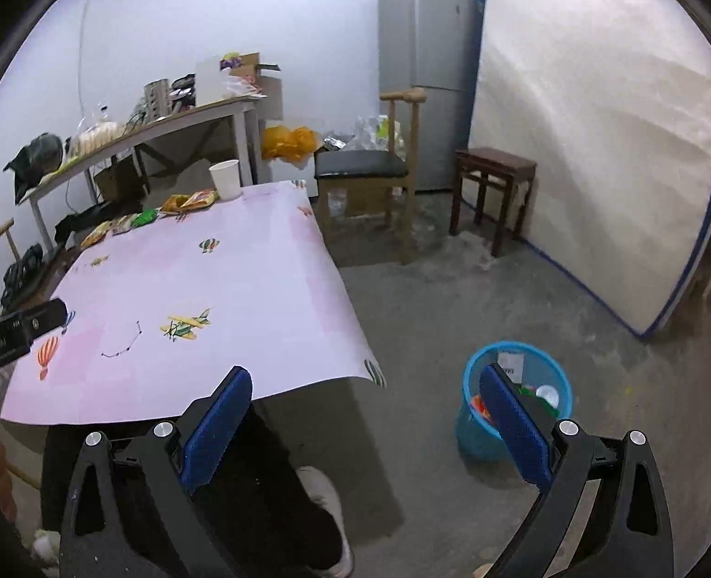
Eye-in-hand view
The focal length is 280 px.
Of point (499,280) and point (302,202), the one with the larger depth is point (499,280).
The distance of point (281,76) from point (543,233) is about 198cm.
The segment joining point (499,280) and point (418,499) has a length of 88cm.
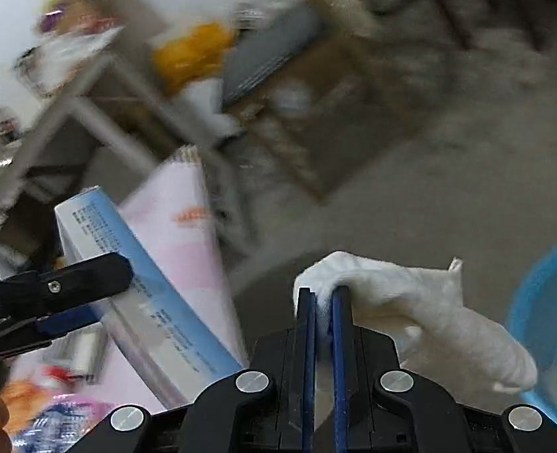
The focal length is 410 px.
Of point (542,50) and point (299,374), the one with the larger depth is point (542,50).
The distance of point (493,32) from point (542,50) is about 21cm.
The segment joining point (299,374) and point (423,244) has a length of 78cm.
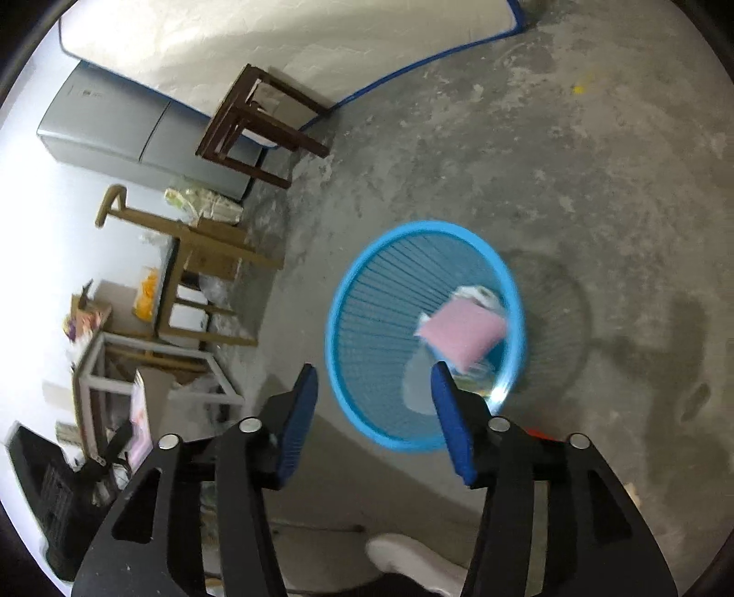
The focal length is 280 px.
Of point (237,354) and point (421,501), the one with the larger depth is point (237,354).
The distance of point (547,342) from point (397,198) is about 44cm.
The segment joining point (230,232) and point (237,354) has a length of 65cm.
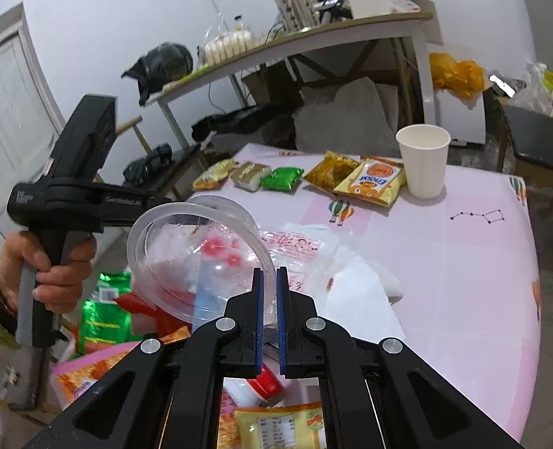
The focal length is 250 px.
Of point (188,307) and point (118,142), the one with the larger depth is point (118,142).
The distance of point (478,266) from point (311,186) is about 28cm.
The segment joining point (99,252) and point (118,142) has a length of 85cm.
